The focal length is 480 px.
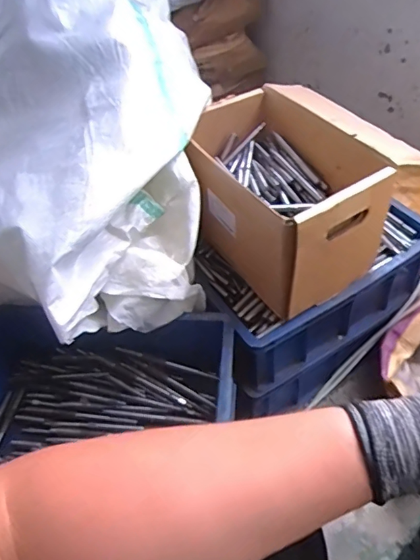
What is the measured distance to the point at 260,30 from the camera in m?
1.38

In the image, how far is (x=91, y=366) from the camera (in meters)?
0.78

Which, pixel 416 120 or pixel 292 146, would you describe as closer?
pixel 292 146

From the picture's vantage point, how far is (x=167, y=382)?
798 mm

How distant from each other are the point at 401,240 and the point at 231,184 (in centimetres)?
31.6

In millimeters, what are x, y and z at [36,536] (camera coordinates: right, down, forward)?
(-99, 146, 292)

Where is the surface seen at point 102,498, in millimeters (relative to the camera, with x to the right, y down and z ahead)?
(-63, 127, 297)

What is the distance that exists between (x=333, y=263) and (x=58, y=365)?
0.46 metres

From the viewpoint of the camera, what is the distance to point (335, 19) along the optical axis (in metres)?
1.18

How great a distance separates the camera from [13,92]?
70.0cm

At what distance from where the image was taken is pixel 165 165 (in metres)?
0.63

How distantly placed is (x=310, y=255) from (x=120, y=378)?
1.189 feet

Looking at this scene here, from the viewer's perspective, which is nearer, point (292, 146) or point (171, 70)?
point (171, 70)

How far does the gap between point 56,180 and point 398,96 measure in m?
0.90

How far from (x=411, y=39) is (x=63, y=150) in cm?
83.7

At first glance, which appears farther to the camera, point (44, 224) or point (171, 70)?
point (171, 70)

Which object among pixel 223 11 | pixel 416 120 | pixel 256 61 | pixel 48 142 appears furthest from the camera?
pixel 256 61

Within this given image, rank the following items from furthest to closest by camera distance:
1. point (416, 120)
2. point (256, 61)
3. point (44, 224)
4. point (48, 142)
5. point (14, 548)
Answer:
point (256, 61) > point (416, 120) > point (48, 142) > point (44, 224) > point (14, 548)

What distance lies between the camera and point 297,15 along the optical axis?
4.132 feet

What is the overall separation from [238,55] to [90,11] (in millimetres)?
741

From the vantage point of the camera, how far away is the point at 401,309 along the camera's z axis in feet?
2.95

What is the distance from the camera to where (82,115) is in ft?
2.07

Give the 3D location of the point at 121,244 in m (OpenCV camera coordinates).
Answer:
(-0.116, -0.048, 0.628)
